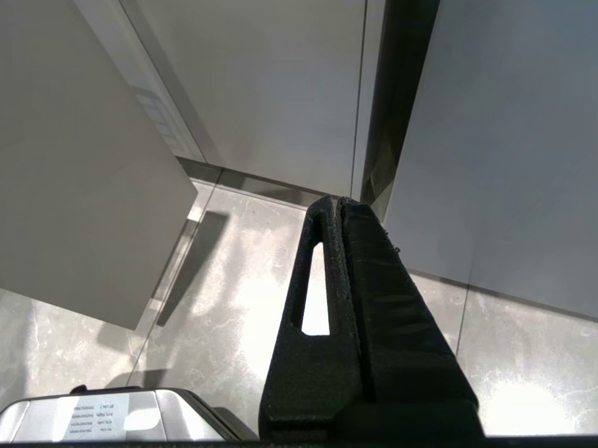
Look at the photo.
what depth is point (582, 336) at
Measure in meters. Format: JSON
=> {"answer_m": 0.744}
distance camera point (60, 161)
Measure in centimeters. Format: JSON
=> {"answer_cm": 46.4}
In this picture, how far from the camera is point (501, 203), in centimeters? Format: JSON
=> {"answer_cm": 46.9}
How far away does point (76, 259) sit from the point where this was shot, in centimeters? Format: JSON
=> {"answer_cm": 53.1}
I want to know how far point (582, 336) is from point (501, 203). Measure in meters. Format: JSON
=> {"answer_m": 0.470}
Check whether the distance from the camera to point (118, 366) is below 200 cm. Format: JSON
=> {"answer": true}
